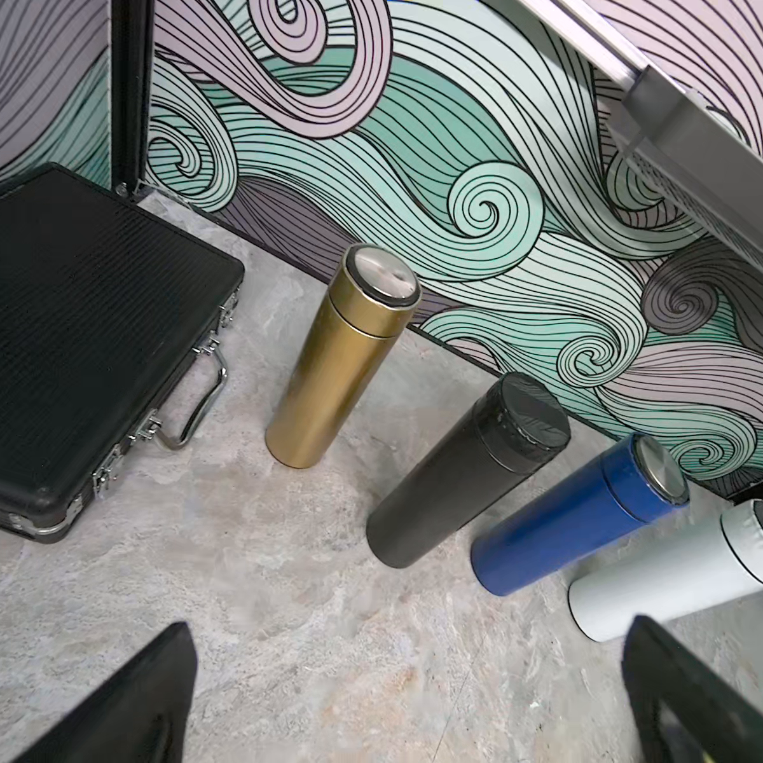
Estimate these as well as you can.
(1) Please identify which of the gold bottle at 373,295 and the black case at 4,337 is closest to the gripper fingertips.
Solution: the gold bottle
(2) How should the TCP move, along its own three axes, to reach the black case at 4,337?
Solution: left by 11.6 inches, down by 0.8 inches, forward by 9.1 inches
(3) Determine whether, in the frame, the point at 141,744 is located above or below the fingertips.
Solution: below
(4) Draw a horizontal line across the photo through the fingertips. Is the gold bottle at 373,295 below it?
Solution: no
